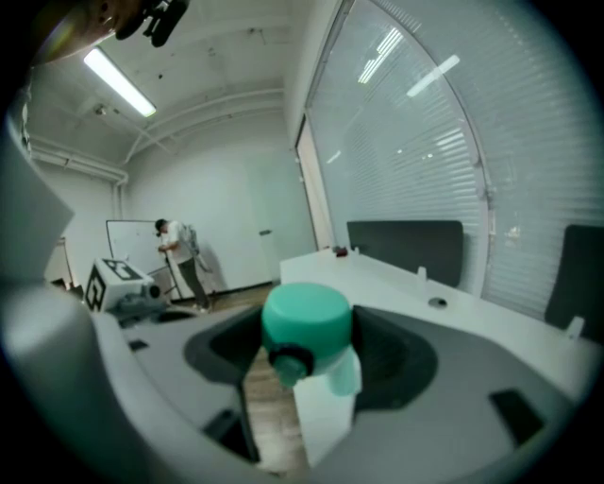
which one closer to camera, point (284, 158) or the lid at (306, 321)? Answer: lid at (306, 321)
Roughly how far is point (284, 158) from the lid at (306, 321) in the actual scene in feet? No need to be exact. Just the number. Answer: 9
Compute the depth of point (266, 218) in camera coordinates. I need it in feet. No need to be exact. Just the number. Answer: 8
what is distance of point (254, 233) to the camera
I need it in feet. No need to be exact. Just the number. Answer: 8
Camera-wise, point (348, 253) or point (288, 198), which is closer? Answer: point (348, 253)
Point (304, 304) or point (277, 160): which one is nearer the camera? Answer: point (304, 304)
